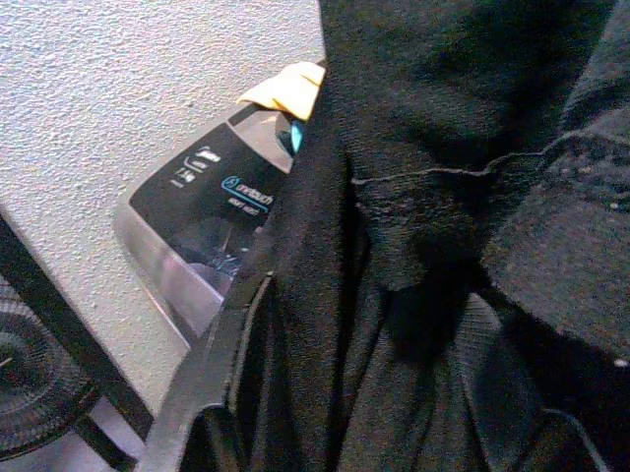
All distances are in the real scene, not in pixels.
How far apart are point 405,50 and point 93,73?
15.01 inches

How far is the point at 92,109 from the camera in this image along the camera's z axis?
37.0cm

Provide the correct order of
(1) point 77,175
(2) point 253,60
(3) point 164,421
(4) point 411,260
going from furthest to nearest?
(2) point 253,60 → (1) point 77,175 → (4) point 411,260 → (3) point 164,421

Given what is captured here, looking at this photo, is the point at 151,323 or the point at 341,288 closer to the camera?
the point at 341,288

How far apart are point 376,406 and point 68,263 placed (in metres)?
0.409

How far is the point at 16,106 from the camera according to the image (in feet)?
1.086

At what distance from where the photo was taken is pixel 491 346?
79 mm

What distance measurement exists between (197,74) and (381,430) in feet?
1.384

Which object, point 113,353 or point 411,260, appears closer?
point 411,260

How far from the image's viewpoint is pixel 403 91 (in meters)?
0.069

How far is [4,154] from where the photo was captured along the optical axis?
1.110 feet

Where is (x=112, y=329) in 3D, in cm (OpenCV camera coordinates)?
(-23.4, 11.3, 45.6)

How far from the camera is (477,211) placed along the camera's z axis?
75mm

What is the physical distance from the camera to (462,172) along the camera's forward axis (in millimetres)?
71

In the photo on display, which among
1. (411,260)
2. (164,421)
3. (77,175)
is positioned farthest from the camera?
(77,175)

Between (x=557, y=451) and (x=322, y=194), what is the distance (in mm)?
64

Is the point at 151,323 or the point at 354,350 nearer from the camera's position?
the point at 354,350

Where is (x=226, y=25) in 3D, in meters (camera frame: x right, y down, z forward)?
(-0.096, -0.225, 0.429)

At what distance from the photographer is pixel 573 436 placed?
6.2 centimetres

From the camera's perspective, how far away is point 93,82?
1.187ft

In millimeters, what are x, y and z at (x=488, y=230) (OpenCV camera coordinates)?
(34, 0, 77)

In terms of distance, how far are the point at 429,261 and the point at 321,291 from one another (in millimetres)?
27

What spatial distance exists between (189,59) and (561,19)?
0.417m
